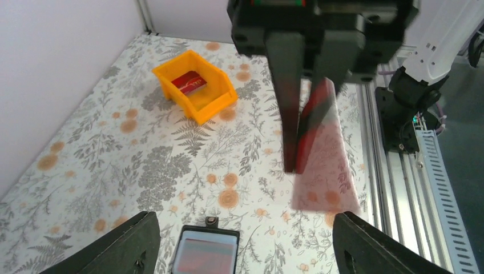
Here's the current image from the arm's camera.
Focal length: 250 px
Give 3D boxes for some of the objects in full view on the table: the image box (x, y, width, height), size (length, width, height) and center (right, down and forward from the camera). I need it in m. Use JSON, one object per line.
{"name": "orange plastic bin", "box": [152, 50, 86, 74], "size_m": [0.182, 0.132, 0.077], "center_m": [-0.117, -0.119, 0.607]}

